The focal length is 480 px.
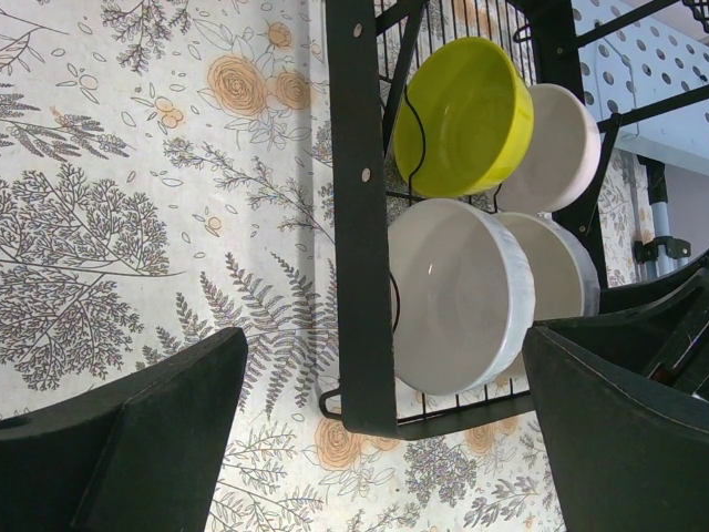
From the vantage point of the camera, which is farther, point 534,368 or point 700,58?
point 700,58

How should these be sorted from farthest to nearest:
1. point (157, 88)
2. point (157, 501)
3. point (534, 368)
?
point (157, 88) > point (534, 368) > point (157, 501)

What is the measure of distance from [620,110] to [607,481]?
63.3 centimetres

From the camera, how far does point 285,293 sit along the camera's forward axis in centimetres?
30.9

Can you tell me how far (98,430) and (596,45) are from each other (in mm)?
718

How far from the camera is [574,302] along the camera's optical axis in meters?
0.28

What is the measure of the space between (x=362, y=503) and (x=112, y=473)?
27.5 centimetres

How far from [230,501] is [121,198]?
17.5cm

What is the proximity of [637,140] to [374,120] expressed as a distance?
1.465 feet

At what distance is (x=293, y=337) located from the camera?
1.009ft

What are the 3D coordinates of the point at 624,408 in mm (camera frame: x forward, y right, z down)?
(82, 49, 26)

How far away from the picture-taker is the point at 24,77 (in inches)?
9.54

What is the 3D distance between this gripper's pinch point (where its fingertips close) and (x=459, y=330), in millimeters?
149

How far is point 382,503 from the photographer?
330 mm

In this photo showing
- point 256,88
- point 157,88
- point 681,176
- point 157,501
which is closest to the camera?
point 157,501

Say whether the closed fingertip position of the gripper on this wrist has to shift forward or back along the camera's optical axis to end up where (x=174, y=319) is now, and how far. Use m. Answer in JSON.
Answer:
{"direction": "forward", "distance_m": 0.118}

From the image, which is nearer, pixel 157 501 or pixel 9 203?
pixel 157 501

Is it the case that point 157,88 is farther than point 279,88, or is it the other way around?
point 279,88

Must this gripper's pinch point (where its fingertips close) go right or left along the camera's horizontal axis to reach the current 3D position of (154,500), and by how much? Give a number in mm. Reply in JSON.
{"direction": "left", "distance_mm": 49}

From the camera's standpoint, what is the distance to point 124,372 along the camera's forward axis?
0.814 feet

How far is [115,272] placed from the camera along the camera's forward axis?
253 mm

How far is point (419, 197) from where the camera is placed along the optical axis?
0.37 meters

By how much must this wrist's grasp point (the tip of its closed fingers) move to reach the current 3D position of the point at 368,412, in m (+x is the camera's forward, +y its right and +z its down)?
(0.120, -0.002, 0.063)

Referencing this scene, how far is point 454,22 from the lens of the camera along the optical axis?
455 mm

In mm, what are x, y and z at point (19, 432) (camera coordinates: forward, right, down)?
(67, -45, 22)

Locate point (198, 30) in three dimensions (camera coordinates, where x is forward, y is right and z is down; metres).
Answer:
(0.301, -0.095, -0.144)

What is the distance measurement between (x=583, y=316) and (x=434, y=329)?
9.3 centimetres
